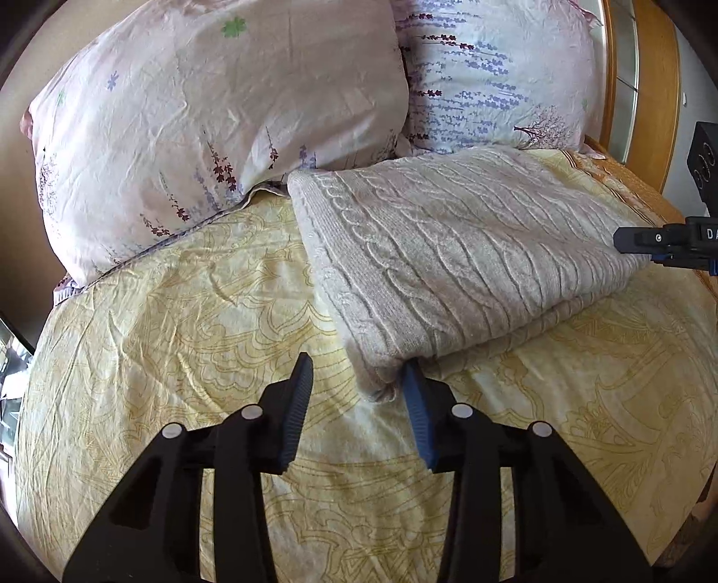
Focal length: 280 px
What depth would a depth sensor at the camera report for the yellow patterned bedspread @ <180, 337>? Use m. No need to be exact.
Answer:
approximately 0.18m
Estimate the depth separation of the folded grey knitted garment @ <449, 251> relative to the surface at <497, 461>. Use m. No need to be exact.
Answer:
approximately 0.08m
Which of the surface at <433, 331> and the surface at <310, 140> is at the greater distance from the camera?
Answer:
the surface at <310, 140>
